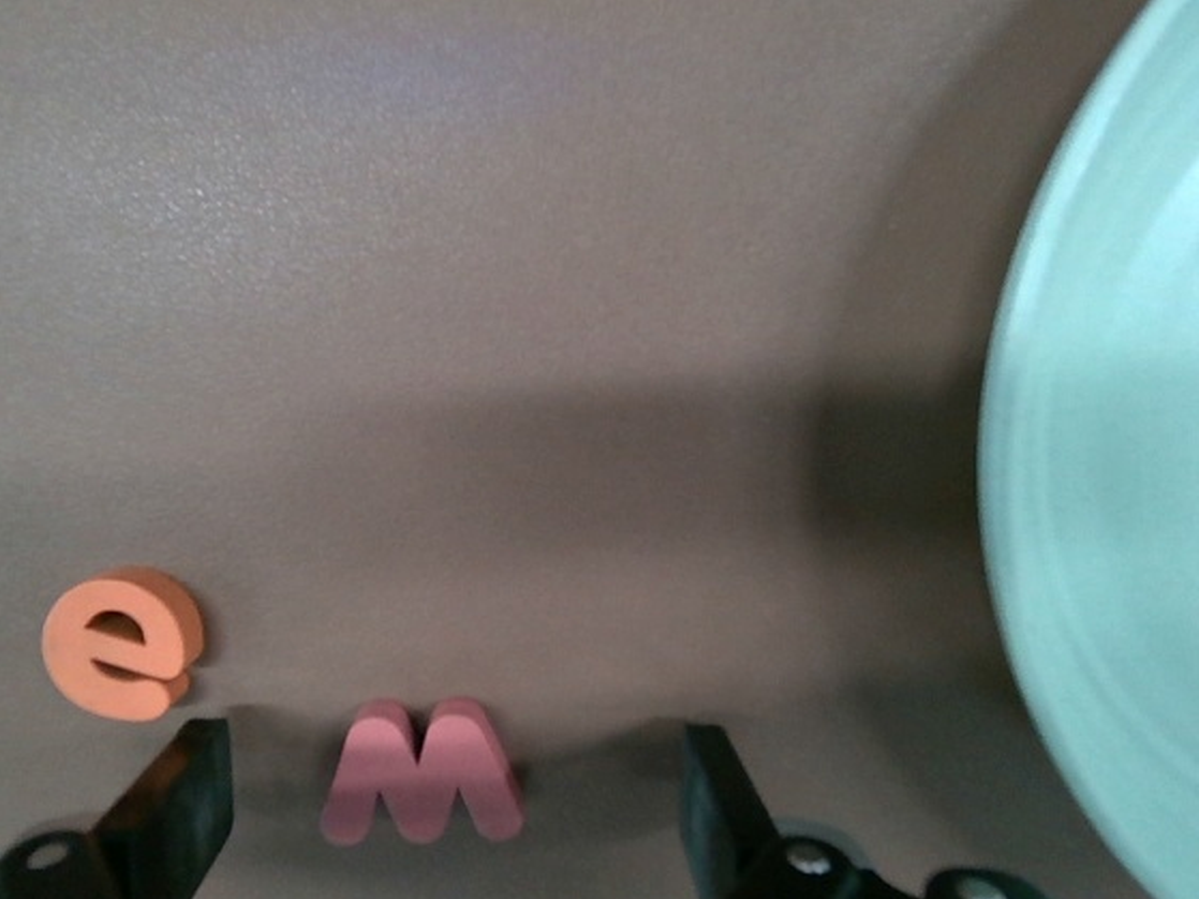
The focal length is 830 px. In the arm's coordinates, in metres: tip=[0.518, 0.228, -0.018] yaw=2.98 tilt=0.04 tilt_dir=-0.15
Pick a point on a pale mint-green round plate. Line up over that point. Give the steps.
Pale mint-green round plate: pixel (1092, 385)
Where the gripper would land: (463, 749)
Gap right in the picture ≈ 0.103 m
Gap up in the picture ≈ 0.071 m
Picture right, in the arm's axes = (cos(yaw), sin(yaw)) = (cos(2.98), sin(2.98)) = (-0.987, 0.161)
Picture up, in the arm's axes = (-sin(yaw), cos(yaw)) = (-0.161, -0.987)
Move = gap right × picture right + gap up × picture up = 0.103 × (-0.987, 0.161) + 0.071 × (-0.161, -0.987) = (-0.113, -0.053) m
Goal = tip + move = (0.518, 0.228) + (-0.113, -0.053) = (0.405, 0.175) m
Length of the move = √((-0.113)² + (-0.053)²) = 0.125 m
Lined up already (within 0.02 m)? 0.125 ≥ 0.02, so no
